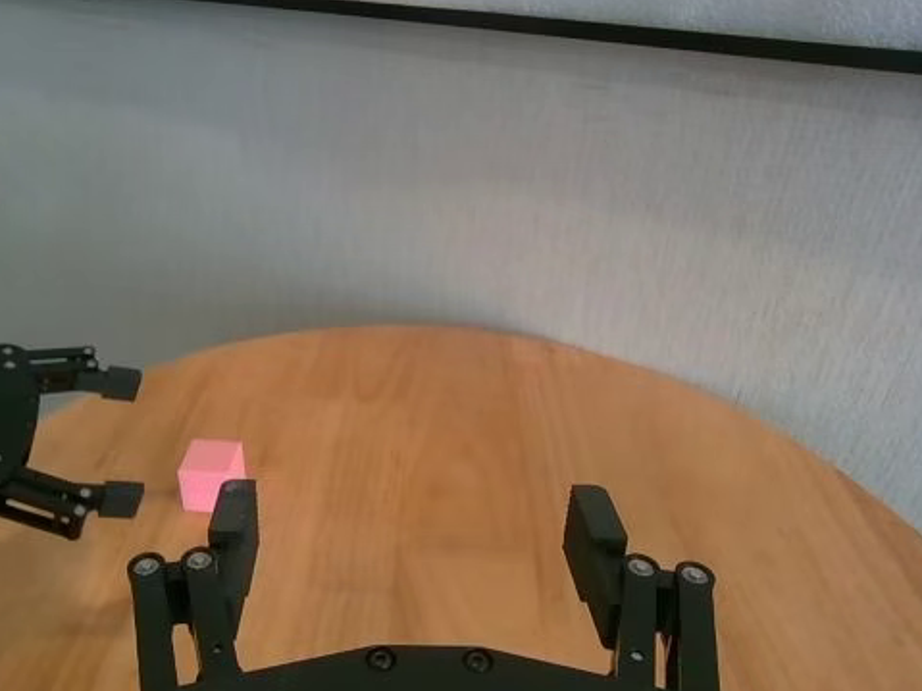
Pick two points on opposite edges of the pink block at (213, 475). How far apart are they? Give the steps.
Real size: about 3.9 cm
Edge pixels: (178, 475), (245, 475)
Apparent size = 245 - 178 = 67 px
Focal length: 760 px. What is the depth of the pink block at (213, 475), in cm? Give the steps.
Distance = focal length * real size / apparent size = 760 * 3.9 / 67 = 44.2 cm
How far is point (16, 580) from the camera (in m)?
0.401
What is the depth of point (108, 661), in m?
0.358
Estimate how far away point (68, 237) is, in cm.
97.0
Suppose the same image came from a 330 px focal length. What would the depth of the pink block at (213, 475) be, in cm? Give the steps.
Distance = focal length * real size / apparent size = 330 * 3.9 / 67 = 19.2 cm
